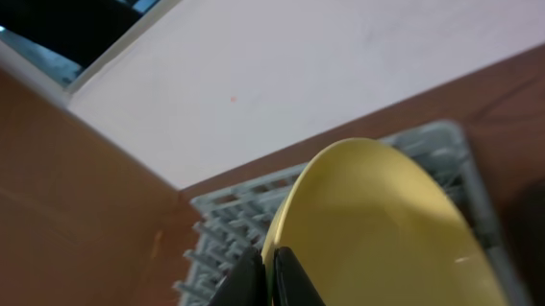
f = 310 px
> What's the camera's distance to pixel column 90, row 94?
It's about 65.4 cm away.
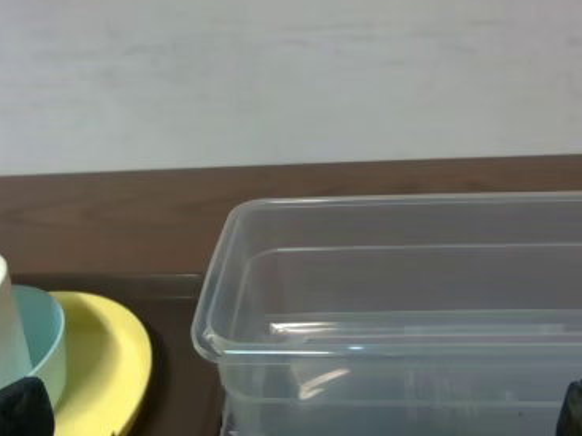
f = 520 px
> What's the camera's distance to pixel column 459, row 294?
It's about 33.7 cm away.
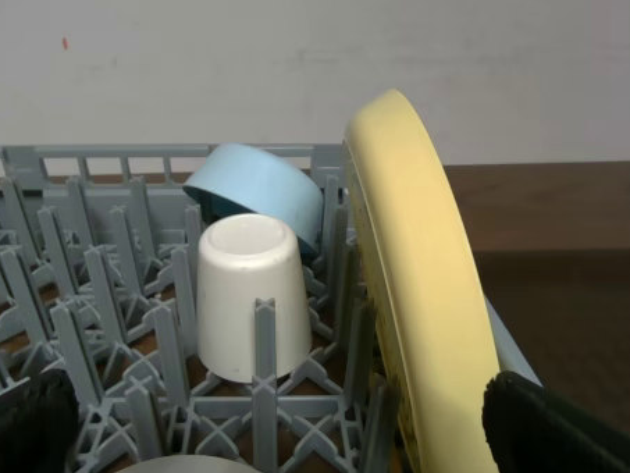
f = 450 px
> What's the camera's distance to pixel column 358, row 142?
It's about 16.1 cm away.
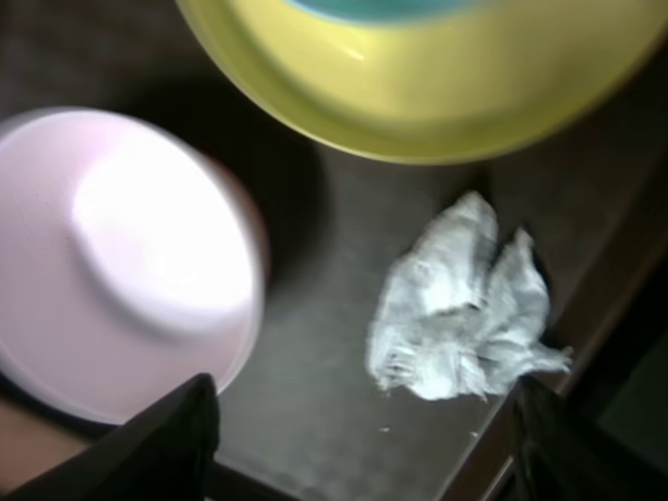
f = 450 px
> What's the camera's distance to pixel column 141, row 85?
It's about 19.4 cm away.
